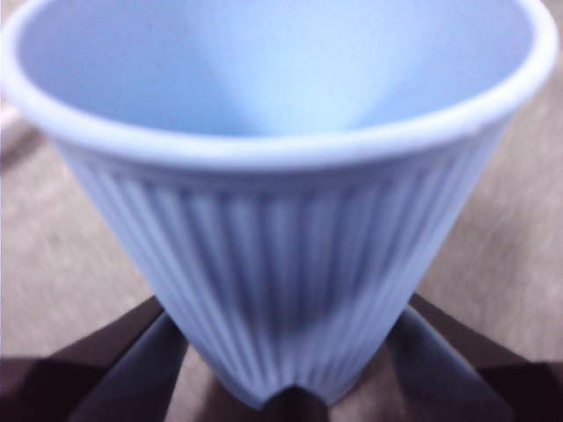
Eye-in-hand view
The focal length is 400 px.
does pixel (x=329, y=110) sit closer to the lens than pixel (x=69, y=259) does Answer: yes
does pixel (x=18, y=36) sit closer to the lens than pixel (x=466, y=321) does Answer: yes
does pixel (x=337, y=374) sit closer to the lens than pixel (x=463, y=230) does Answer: yes
